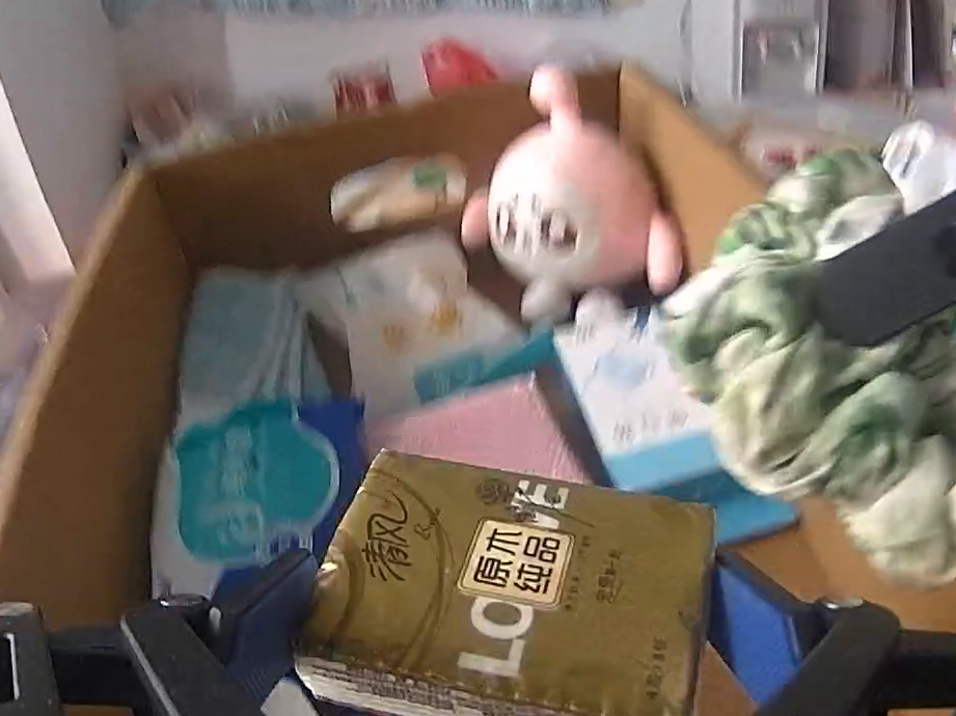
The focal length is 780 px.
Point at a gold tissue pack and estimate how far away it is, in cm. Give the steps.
Pixel: (518, 597)
Endpoints: (320, 577), (701, 641)
Size in the image = √((701 − 320)² + (641 − 577)²) = 386 px
Physical size ≈ 6.5 cm
Distance = focal length × physical size / size in the image = 780 × 6.5 / 386 = 13.1 cm
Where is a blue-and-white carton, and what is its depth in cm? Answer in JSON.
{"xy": [648, 419], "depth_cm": 32.2}
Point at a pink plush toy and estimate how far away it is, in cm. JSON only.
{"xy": [570, 212], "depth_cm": 37.5}
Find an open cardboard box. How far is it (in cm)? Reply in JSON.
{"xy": [87, 295], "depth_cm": 28.2}
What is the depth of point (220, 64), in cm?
164.6
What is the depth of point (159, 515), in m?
0.28
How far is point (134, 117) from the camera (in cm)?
159.0
